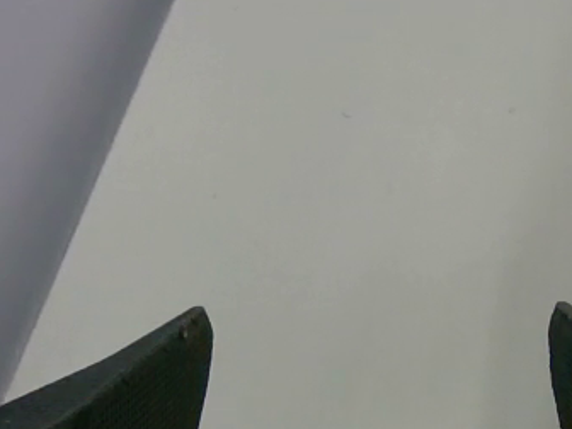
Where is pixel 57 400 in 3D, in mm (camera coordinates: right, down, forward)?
(-32, 26, 98)

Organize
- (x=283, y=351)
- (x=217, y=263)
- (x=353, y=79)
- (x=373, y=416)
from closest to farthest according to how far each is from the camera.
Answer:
1. (x=373, y=416)
2. (x=283, y=351)
3. (x=217, y=263)
4. (x=353, y=79)

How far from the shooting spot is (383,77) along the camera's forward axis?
54.0cm

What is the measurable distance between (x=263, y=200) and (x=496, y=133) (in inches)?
7.26

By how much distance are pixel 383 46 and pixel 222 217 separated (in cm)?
19.4

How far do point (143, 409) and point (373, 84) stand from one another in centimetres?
46.0

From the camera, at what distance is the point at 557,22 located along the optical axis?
0.520 metres

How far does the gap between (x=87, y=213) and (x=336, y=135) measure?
20.7cm

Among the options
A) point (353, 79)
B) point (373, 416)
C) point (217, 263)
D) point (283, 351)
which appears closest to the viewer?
point (373, 416)

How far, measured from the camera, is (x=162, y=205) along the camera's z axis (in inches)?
21.29

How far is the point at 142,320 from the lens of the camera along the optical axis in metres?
0.501

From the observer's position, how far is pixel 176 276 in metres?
0.510

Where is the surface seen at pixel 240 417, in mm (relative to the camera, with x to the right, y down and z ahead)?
(-29, 136, 449)

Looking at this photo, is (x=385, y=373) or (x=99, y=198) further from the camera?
(x=99, y=198)

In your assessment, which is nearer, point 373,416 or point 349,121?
point 373,416

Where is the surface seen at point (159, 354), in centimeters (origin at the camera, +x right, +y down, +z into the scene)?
(-2.2, 2.4, 11.9)

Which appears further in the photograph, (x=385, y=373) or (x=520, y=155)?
(x=520, y=155)

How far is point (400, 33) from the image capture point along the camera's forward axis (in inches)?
21.85

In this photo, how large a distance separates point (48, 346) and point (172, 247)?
0.113 metres

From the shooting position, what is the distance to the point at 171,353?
0.125 m

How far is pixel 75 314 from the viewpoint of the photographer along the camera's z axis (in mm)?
518

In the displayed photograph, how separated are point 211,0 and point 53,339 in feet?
1.062

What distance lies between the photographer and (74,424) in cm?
8.9
